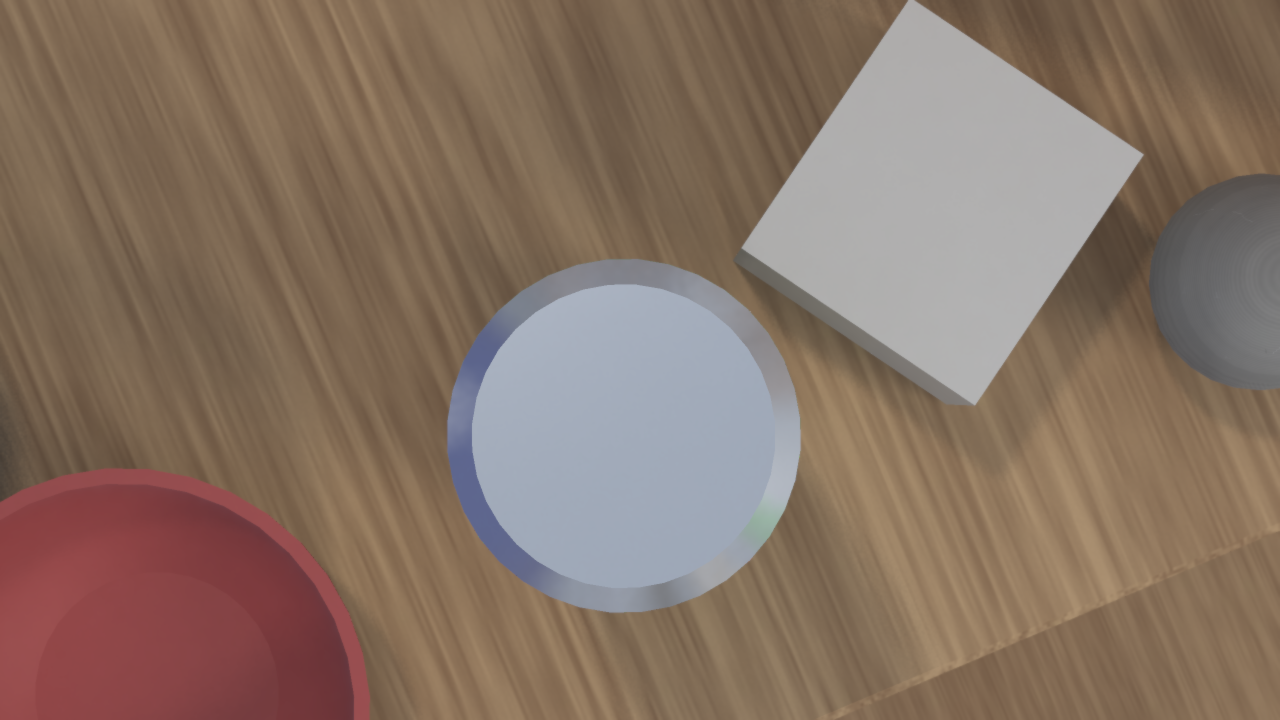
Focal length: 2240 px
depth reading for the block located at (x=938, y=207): 427 millimeters
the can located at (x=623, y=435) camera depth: 332 millimeters
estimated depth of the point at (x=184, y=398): 466 millimeters
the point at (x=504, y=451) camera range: 332 millimeters
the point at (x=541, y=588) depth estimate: 335 millimeters
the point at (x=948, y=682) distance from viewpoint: 1123 millimeters
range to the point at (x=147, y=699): 461 millimeters
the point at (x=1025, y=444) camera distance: 466 millimeters
